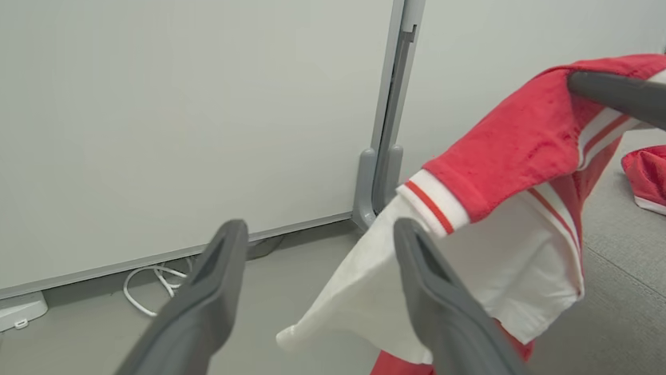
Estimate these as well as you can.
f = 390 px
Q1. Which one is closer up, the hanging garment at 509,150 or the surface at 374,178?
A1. the hanging garment at 509,150

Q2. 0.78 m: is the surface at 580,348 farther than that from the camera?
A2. no

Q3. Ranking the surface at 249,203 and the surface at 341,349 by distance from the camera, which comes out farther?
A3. the surface at 249,203

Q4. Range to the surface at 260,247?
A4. about 0.909 m

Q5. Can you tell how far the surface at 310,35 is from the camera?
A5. about 0.699 m

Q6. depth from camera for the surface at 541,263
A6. about 0.208 m

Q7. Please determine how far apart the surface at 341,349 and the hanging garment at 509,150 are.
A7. about 0.600 m

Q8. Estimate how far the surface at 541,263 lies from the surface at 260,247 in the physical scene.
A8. about 0.762 m

